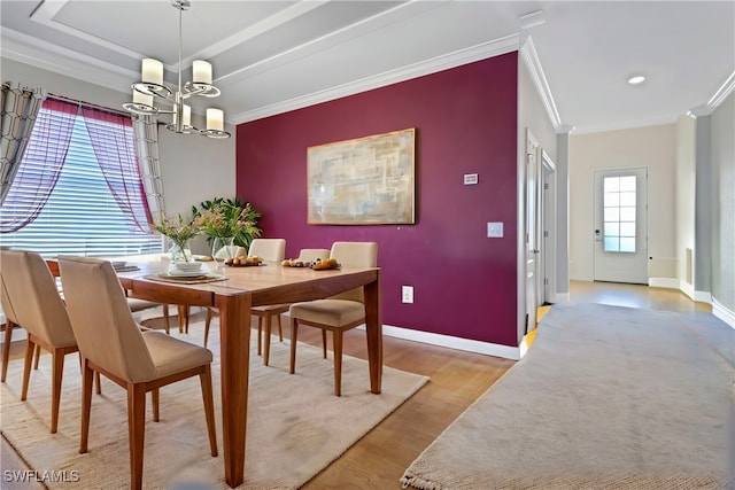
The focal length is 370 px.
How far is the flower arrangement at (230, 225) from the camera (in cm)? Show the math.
Endpoints: (192, 221), (260, 221)
Real size ≈ 35.5 cm
Size in pixels = 260 - 192 = 68 px
Depth = focal length · real size / size in pixels = 370 · 35.5 / 68 = 193.2 cm
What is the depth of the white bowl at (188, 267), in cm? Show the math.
Endpoints: (174, 266), (201, 267)
Real size ≈ 13.2 cm
Size in pixels = √((201 - 174)² + (267 - 266)²) = 27 px
Depth = focal length · real size / size in pixels = 370 · 13.2 / 27 = 180.9 cm
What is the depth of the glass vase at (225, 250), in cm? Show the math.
Endpoints: (222, 237), (222, 262)
Real size ≈ 14.5 cm
Size in pixels = 262 - 237 = 25 px
Depth = focal length · real size / size in pixels = 370 · 14.5 / 25 = 214.6 cm
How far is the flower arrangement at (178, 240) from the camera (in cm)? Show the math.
Endpoints: (178, 215), (178, 260)
Real size ≈ 21.9 cm
Size in pixels = 260 - 215 = 45 px
Depth = focal length · real size / size in pixels = 370 · 21.9 / 45 = 180.1 cm
